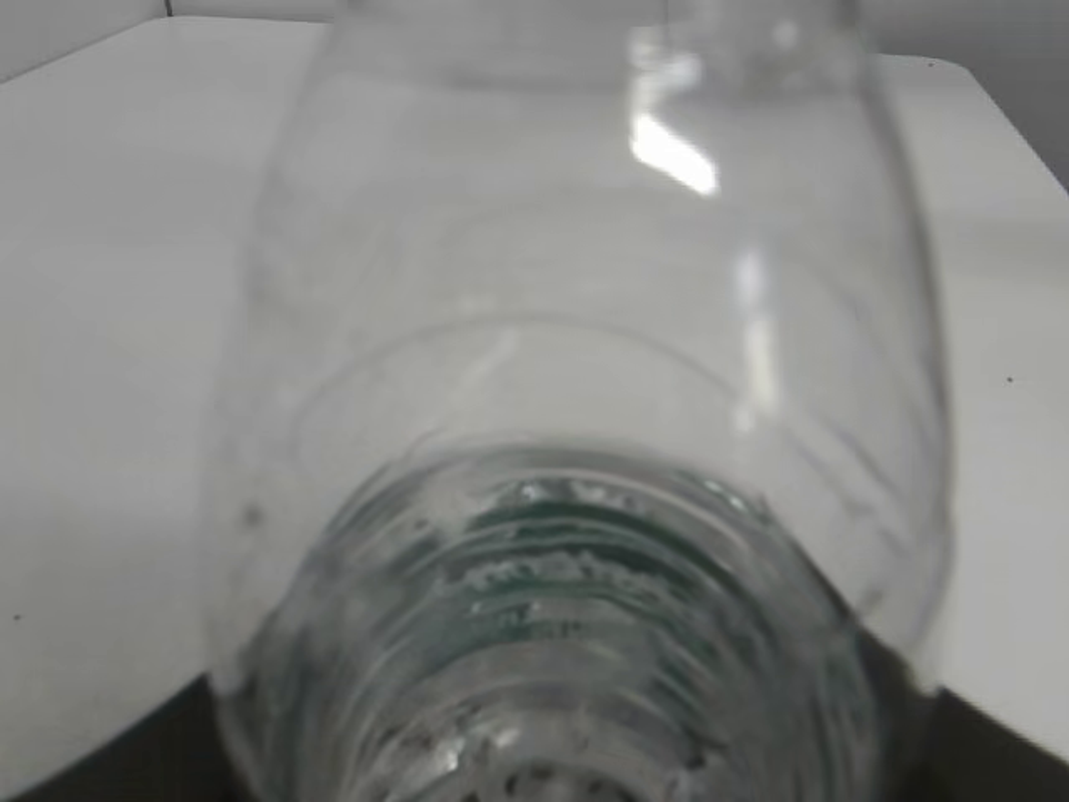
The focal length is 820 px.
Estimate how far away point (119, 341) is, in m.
0.28
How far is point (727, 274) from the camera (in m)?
0.30
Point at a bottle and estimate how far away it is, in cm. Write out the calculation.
Position in the image: (565, 333)
Endpoints: (219, 401), (946, 401)
Apparent size = 946 - 219 = 727 px
Real size: about 21.8 cm
Depth = focal length * real size / apparent size = 820 * 21.8 / 727 = 24.6 cm
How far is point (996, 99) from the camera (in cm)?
56.7
